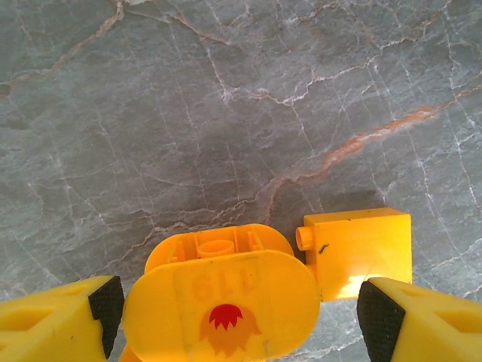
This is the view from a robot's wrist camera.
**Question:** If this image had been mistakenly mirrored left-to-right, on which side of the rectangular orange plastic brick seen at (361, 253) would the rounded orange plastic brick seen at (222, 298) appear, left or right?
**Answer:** right

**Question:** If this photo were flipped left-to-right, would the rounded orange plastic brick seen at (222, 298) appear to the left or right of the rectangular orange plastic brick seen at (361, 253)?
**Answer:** right

